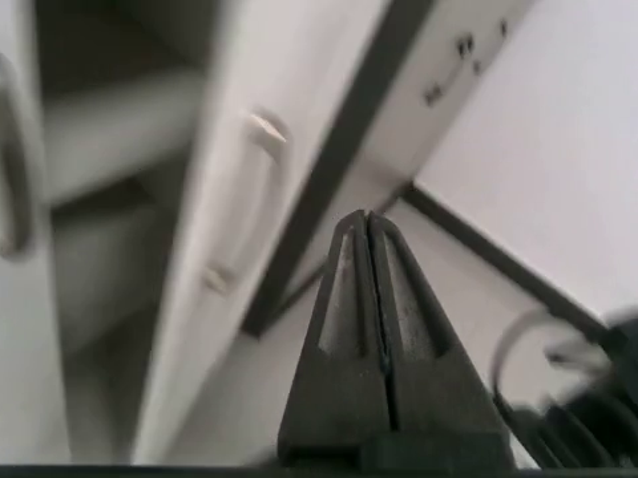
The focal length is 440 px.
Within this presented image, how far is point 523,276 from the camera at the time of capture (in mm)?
1157

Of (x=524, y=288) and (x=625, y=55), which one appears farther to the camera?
(x=524, y=288)

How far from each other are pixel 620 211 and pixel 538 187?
181 mm

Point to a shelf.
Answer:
[120, 126]

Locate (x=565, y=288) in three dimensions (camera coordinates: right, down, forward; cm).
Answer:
(65.0, 13.1, 112.1)

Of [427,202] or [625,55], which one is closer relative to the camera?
[625,55]

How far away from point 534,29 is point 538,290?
0.650 meters

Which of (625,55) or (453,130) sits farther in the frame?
(453,130)

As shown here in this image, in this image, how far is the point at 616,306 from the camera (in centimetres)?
107.1

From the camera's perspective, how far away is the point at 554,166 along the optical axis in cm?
99.2

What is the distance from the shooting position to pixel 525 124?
3.219 ft

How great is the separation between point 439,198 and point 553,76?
0.396 metres

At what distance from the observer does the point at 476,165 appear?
1083mm

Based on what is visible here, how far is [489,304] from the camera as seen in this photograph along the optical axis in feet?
3.631

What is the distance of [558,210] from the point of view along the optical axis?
1035mm

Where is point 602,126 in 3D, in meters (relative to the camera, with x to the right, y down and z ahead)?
(0.607, -0.241, 0.908)

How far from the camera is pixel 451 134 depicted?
107.8 cm

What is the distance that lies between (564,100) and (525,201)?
25.2 centimetres
